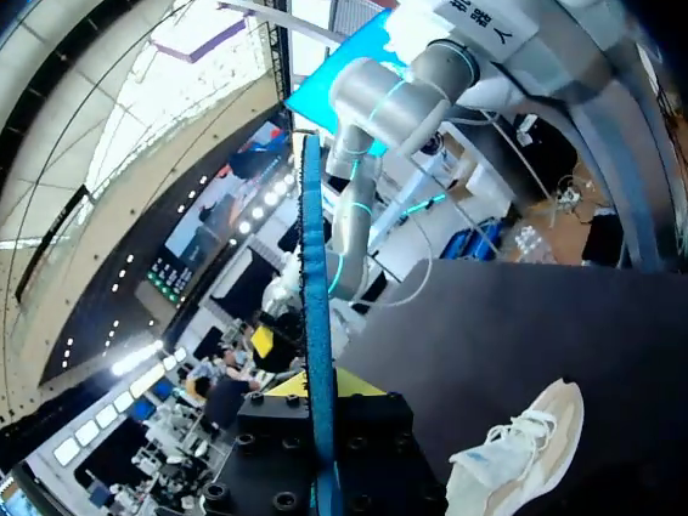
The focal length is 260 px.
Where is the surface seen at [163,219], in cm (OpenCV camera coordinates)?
(-431.5, -100.4, 504.8)

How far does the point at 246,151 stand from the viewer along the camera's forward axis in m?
5.960

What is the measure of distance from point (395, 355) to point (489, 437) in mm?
529

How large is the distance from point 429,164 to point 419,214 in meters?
2.323

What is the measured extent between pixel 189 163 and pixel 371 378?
5.885 metres

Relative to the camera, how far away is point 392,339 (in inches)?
32.64

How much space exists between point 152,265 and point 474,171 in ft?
23.950

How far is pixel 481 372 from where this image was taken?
42.0 centimetres

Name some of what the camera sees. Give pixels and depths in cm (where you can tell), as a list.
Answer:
- insole (315, 325): 7.3 cm
- shoe (518, 454)

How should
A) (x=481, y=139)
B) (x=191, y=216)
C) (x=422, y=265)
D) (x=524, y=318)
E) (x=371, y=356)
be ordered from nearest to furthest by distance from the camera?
1. (x=524, y=318)
2. (x=371, y=356)
3. (x=422, y=265)
4. (x=481, y=139)
5. (x=191, y=216)

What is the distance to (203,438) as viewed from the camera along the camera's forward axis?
378.8 centimetres

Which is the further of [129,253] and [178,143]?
[129,253]

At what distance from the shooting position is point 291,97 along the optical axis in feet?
4.122

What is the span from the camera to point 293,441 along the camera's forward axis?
2.56 inches

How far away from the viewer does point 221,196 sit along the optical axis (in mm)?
5946

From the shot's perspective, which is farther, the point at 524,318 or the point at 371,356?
the point at 371,356

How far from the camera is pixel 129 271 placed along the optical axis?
4.875m

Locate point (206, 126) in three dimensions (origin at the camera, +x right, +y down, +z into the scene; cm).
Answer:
(-290.7, -290.0, 445.7)
